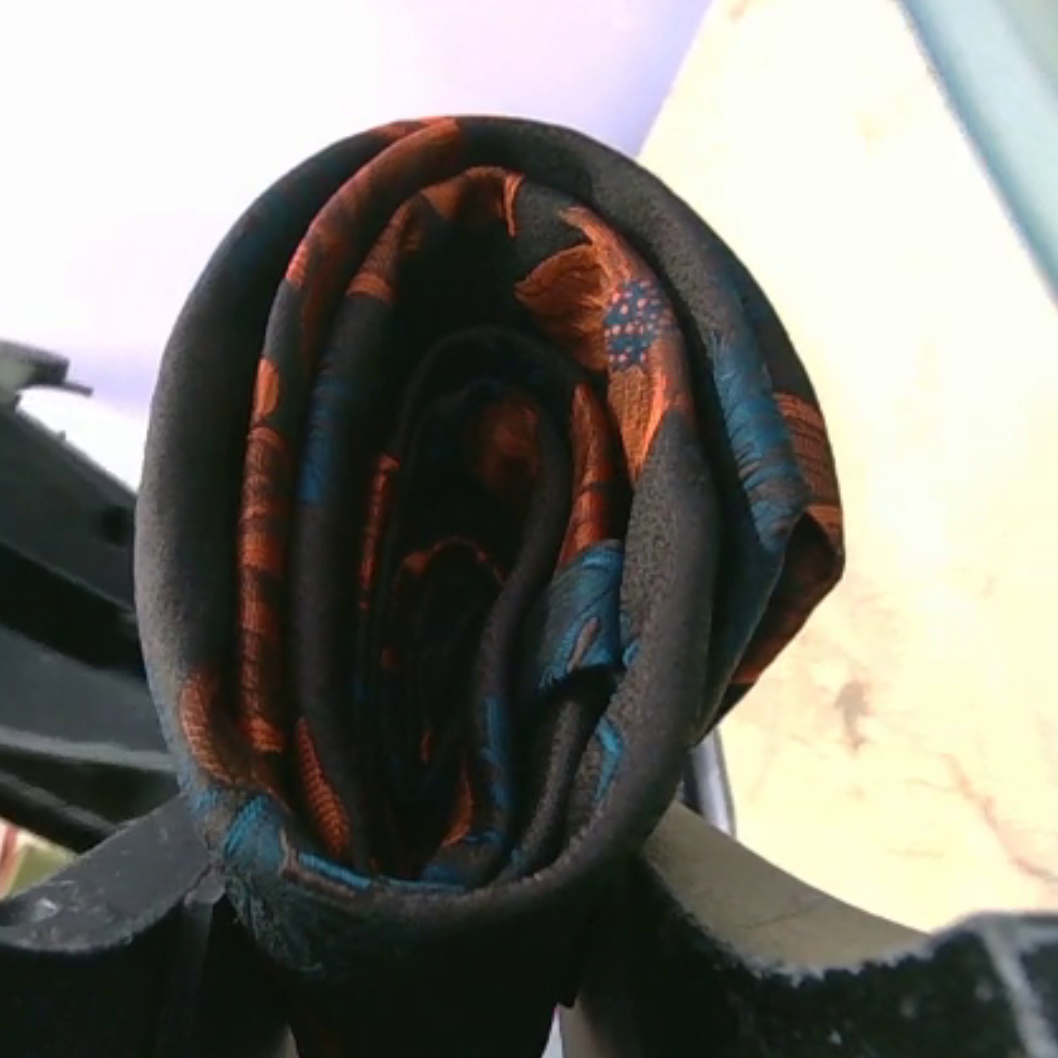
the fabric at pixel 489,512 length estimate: 7 cm.
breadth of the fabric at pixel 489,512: 5 cm.
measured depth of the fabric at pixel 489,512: 10 cm.
